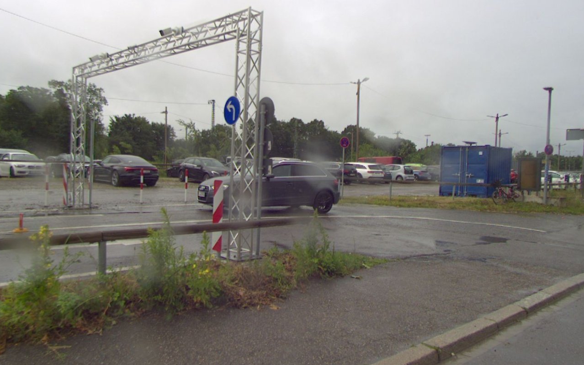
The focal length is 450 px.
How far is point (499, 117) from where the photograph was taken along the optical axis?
60.8m

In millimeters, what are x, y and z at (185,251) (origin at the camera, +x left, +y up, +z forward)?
(1645, -1020, 6848)

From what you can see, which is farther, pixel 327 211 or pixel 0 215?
pixel 327 211

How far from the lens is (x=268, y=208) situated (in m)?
13.3

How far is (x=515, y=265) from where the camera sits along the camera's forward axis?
770cm

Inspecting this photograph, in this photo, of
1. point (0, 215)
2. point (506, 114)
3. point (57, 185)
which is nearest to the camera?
point (0, 215)

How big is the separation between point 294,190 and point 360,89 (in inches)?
1125

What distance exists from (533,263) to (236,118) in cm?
548

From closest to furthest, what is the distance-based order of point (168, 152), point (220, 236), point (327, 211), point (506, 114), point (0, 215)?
point (220, 236) < point (0, 215) < point (327, 211) < point (168, 152) < point (506, 114)

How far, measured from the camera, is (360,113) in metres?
39.7

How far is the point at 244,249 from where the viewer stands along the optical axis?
685 cm

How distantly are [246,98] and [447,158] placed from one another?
56.2 feet

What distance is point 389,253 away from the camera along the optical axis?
7.80 m

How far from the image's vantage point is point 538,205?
18.3 metres

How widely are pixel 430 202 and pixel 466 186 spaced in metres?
3.69

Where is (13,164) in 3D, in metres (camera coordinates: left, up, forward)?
(13.83, 0.86, 21.40)

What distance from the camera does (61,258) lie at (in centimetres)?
595

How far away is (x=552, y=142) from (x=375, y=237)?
1237cm

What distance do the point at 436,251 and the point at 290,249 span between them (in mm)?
2890

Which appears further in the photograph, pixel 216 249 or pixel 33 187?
pixel 33 187

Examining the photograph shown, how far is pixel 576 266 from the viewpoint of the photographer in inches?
313

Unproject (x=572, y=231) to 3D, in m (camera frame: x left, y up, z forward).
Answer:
(-7.40, -1.24, 12.73)

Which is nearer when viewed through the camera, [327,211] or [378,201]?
[327,211]
